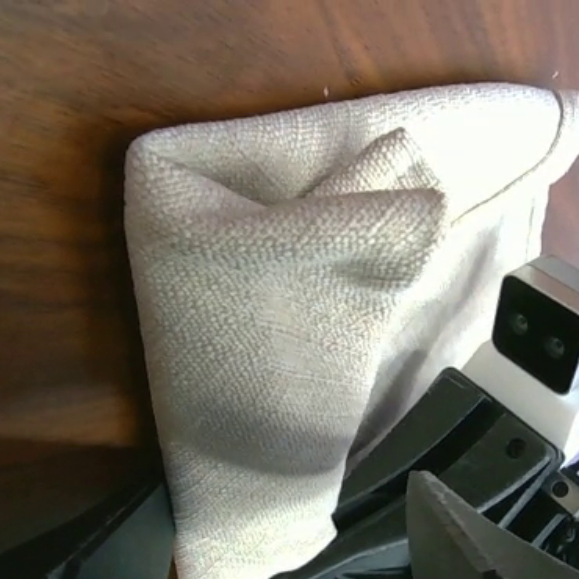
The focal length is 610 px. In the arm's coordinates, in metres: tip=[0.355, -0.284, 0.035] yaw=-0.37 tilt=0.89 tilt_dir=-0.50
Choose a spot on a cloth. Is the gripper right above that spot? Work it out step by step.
Cloth: at (321, 251)
Where the gripper would land: (289, 481)
Offset right in the image ≈ 0.007 m
Offset up in the image ≈ 0.070 m
Image right, in the arm's axes = (cos(yaw), sin(yaw)) = (cos(-0.37), sin(-0.37)) = (0.932, -0.362)
Image up, in the arm's axes = (-sin(yaw), cos(yaw)) = (0.362, 0.932)
Move = offset right · image right + offset up · image up = 0.007 · (0.932, -0.362) + 0.070 · (0.362, 0.932) = (0.032, 0.063) m
Target = tip + move = (0.355, -0.284) + (0.032, 0.063) = (0.387, -0.221) m
Length of the move = √(0.032² + 0.063²) = 0.071 m
Lined up (within 0.02 m)? 0.071 ≥ 0.02, so no
